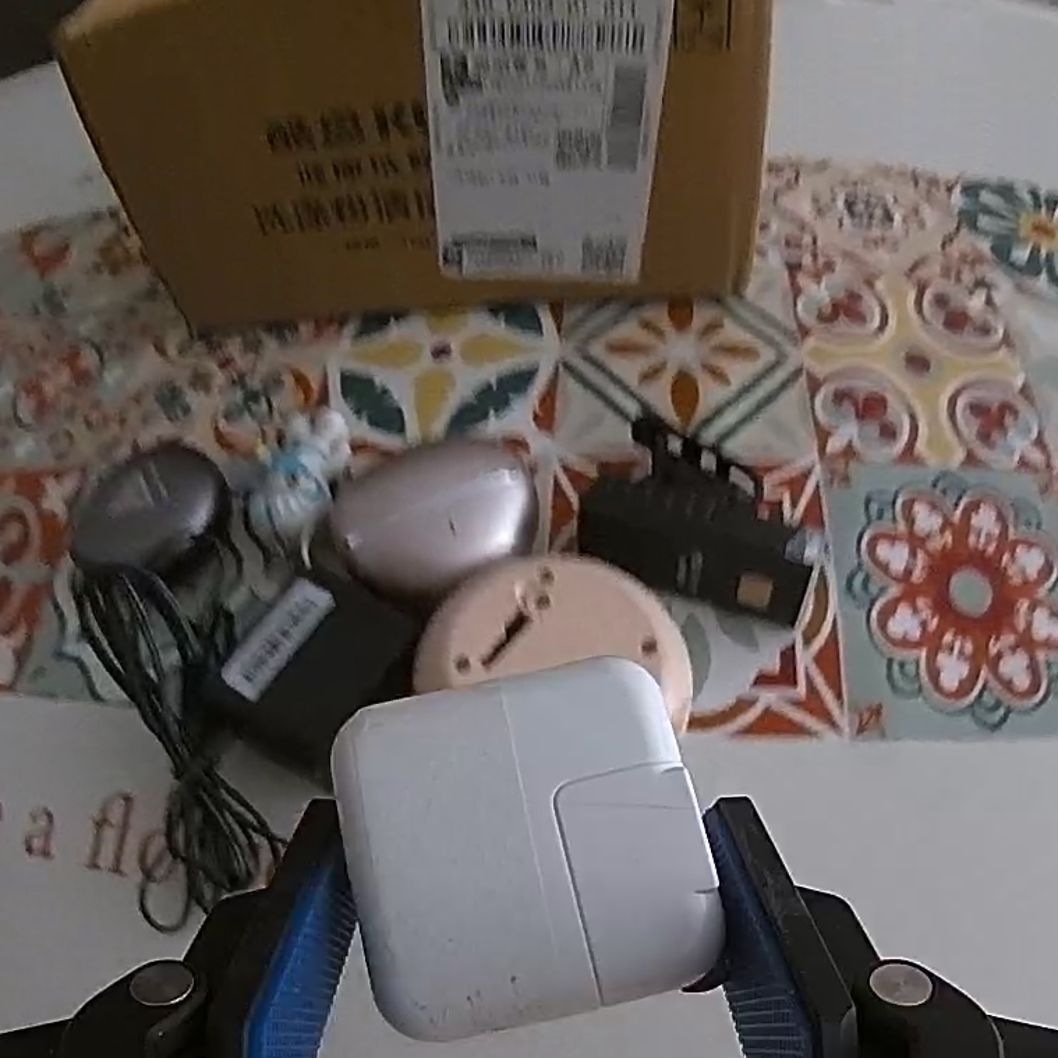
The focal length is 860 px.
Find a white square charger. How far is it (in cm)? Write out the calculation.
Location: (524, 848)
Edges: (352, 885), (703, 814)
Size in pixels = √((703 - 352)² + (885 - 814)²) = 358 px
Actual size ≈ 4.3 cm
Distance = focal length · actual size / size in pixels = 860 · 4.3 / 358 = 10.3 cm
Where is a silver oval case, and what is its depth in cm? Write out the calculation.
Location: (441, 513)
Edges: (347, 565), (528, 468)
Size in pixels = √((528 - 347)² + (565 - 468)²) = 205 px
Actual size ≈ 6.2 cm
Distance = focal length · actual size / size in pixels = 860 · 6.2 / 205 = 26.0 cm
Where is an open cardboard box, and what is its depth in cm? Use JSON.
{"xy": [434, 102], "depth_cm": 24.2}
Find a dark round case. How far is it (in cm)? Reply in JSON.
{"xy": [155, 506], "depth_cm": 26.8}
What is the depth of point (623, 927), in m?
0.10
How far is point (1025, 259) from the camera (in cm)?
32.8
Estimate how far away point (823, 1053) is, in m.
0.07
